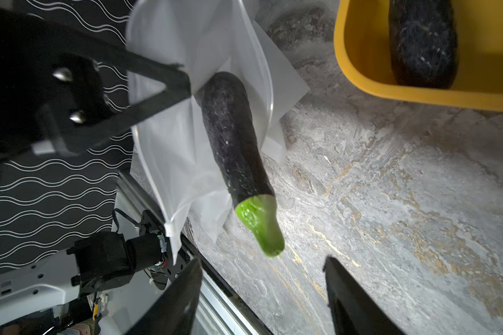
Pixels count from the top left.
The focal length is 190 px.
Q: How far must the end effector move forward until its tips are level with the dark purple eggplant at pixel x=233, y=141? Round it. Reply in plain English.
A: Approx. 6 cm.
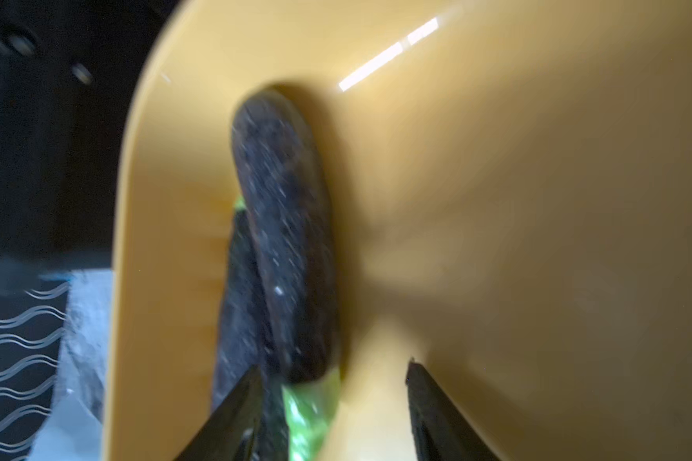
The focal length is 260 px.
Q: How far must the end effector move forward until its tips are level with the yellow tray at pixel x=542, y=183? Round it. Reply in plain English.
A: Approx. 2 cm.
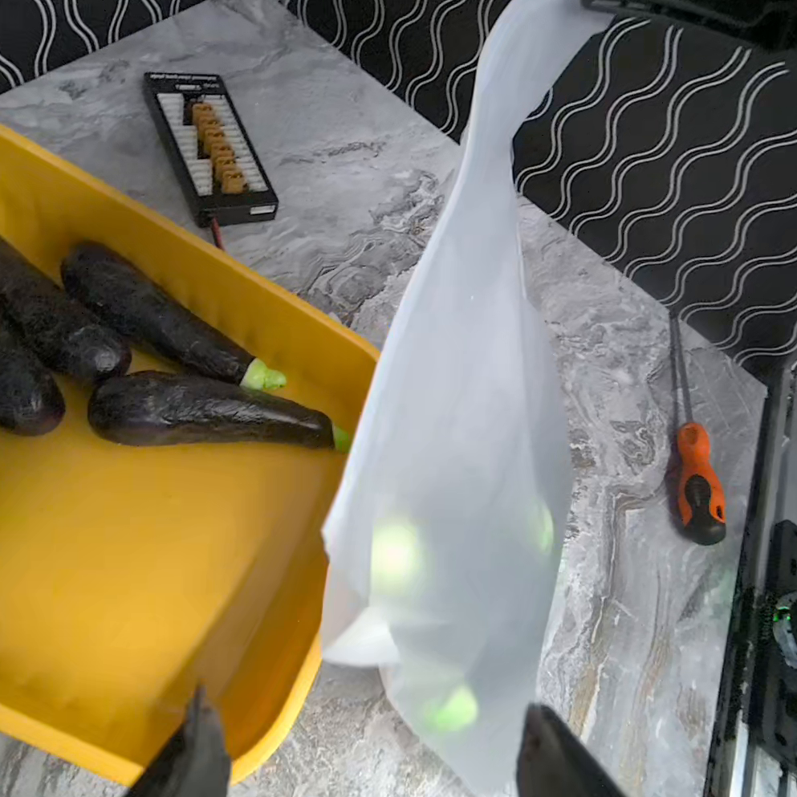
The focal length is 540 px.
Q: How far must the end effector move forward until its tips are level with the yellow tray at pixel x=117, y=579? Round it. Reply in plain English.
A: Approx. 18 cm.
